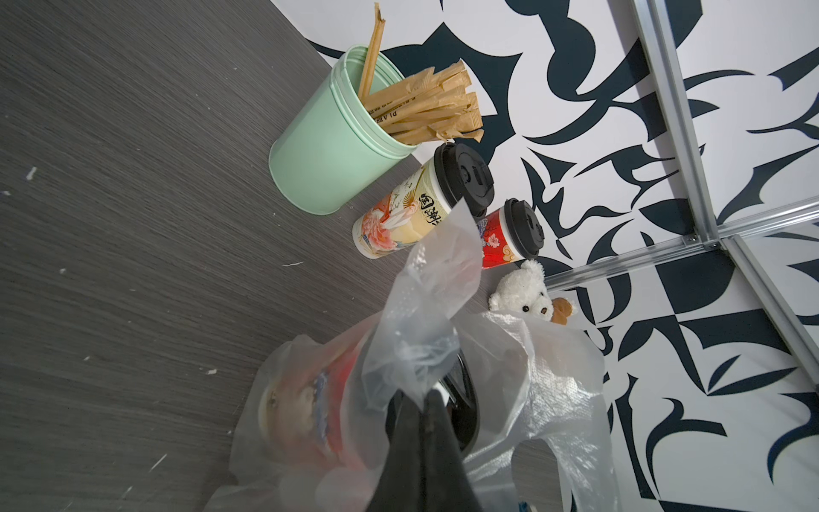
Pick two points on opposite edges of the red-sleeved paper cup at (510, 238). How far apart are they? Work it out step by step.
Actual span: about 7.2 cm
Edge pixels: (503, 207), (515, 260)
Span in pixels = sqrt((515 - 503)^2 + (260 - 207)^2) = 54 px
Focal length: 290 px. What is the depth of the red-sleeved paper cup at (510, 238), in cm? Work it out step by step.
Distance from the camera = focal length * actual span / span in pixels = 290 * 7.2 / 54 = 38.7 cm
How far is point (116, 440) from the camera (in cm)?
18.4
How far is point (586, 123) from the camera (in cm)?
53.6
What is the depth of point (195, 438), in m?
0.212
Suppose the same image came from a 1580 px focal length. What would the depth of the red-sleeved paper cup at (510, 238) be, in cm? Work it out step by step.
Distance from the camera = focal length * actual span / span in pixels = 1580 * 7.2 / 54 = 210.7 cm
